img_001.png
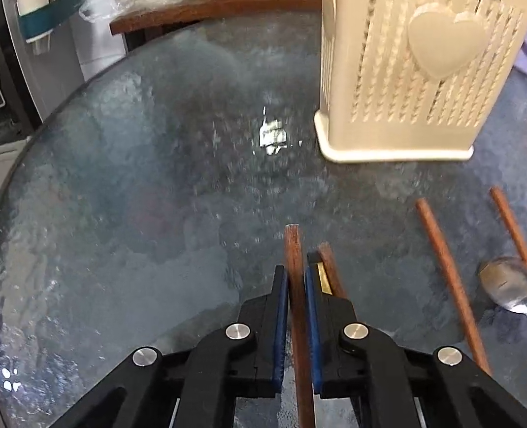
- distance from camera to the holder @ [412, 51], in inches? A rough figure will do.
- Roughly 5 inches.
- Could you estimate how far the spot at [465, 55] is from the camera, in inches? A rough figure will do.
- Maybe 5 inches.
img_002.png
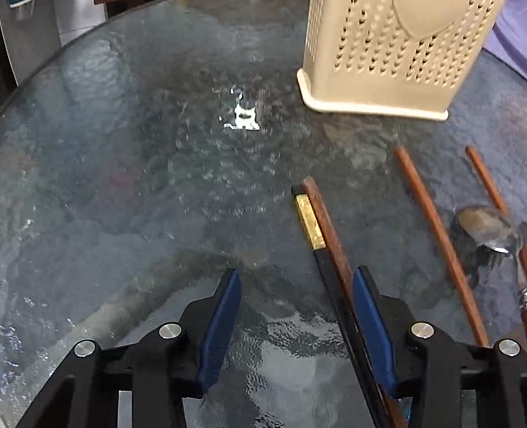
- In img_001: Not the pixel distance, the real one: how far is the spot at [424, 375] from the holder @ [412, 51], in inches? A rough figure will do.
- ~6 inches
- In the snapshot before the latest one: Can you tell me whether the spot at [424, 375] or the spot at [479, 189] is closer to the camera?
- The spot at [424, 375], it seems.
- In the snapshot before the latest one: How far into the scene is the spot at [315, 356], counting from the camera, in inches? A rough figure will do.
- Approximately 3 inches.
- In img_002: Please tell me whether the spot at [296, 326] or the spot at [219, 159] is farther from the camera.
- It's the spot at [219, 159].
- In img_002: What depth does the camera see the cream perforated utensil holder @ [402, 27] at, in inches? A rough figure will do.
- The camera is 6 inches from the cream perforated utensil holder @ [402, 27].
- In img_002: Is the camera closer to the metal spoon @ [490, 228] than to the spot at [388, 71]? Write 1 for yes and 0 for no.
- 1
